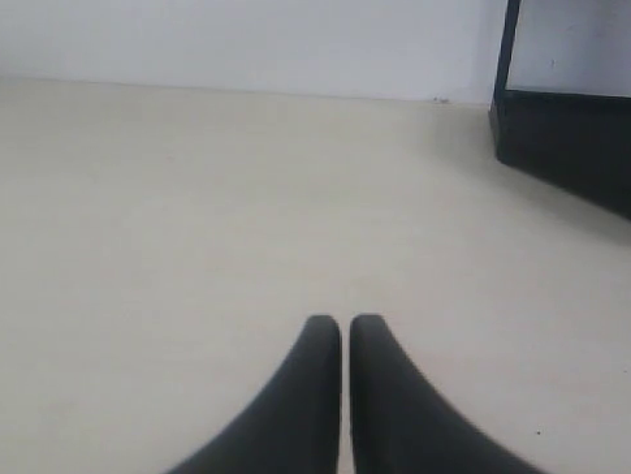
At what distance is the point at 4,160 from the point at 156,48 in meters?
0.207

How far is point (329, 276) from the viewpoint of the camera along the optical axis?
43.6 cm

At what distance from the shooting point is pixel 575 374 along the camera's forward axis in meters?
0.358

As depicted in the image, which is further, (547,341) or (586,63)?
(586,63)

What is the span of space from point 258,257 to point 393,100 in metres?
0.308

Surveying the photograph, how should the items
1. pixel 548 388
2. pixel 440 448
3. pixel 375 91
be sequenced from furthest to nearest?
pixel 375 91, pixel 548 388, pixel 440 448

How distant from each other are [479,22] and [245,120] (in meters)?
0.254

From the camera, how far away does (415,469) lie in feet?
0.214

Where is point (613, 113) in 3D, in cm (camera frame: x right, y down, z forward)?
(29.3, -12.1, 61.8)

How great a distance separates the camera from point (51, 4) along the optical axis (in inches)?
27.17

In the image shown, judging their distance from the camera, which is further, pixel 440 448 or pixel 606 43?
pixel 606 43

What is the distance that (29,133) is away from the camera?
2.059 ft

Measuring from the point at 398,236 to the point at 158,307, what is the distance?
17.8cm

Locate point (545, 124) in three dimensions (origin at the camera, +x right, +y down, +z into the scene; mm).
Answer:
(218, -107, 596)

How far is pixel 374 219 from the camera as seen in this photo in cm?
49.4

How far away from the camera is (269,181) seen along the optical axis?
548 mm

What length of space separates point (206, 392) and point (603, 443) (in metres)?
0.207

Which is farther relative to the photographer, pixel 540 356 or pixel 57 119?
pixel 57 119

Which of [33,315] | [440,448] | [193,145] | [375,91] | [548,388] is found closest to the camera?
[440,448]

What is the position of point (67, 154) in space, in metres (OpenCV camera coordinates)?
(-0.223, -0.075, 0.591)

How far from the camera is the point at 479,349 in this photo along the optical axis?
1.232ft

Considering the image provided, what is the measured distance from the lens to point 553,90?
0.656 meters

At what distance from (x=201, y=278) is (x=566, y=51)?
436 mm
